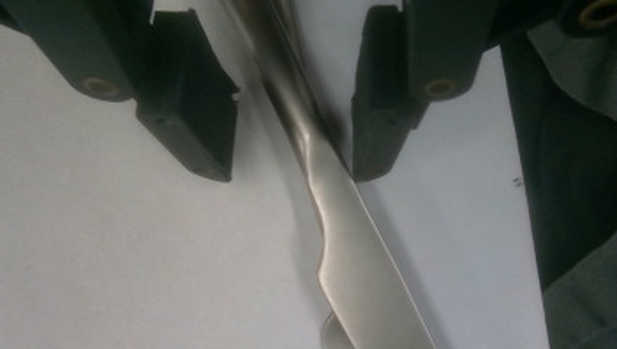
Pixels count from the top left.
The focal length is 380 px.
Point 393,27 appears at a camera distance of 69 millimetres.
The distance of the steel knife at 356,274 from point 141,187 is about 69 millimetres.
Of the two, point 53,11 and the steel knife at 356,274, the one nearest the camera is point 53,11.
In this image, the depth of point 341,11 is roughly 111 millimetres.
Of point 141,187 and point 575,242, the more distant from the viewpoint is point 575,242.
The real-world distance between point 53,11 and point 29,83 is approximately 78 millimetres.
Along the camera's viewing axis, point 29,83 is 113 millimetres out.
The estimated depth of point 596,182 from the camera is 175 millimetres.
